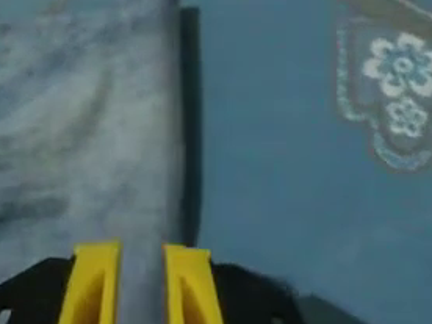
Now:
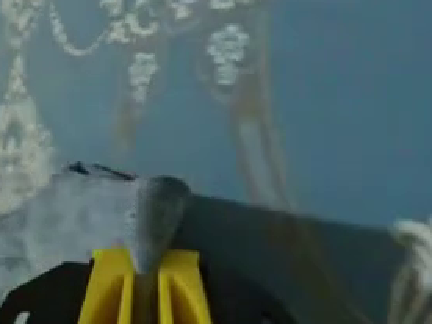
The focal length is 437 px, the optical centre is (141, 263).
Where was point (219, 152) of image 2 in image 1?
out of view
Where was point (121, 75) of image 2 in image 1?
out of view
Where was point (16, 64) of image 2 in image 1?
out of view
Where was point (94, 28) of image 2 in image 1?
out of view
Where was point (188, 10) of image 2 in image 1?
out of view
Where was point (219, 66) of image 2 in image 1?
out of view
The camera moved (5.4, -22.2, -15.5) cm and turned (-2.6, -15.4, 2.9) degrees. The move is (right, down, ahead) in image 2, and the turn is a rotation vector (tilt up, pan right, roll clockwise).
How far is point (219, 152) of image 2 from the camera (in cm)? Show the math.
In image 1: out of view, so can't triangulate
Estimated depth ≈ 42.4 cm
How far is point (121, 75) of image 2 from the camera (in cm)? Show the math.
In image 1: out of view, so can't triangulate
Estimated depth ≈ 55.1 cm
